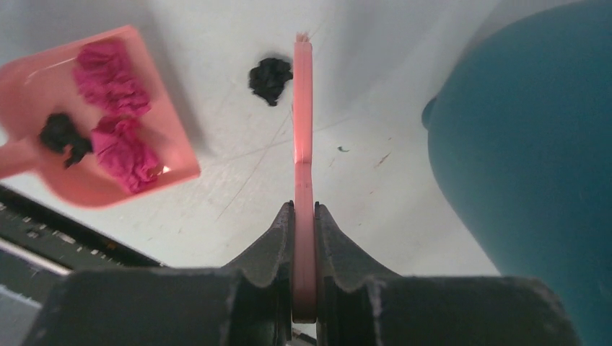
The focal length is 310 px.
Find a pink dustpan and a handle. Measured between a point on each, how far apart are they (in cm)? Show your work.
Pink dustpan: pixel (39, 94), depth ≈ 26.9 cm
Handle: pixel (18, 153), depth ≈ 26.1 cm
Gap across the image ≈ 5.3 cm
Depth gap = 26.9 − 26.1 = 0.8 cm
Total distance = √(gap across the image² + depth gap²) = √(5.3² + 0.8²) = 5.4 cm
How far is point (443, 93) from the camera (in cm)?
28.8
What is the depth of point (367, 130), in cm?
32.7
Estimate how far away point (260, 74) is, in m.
0.30
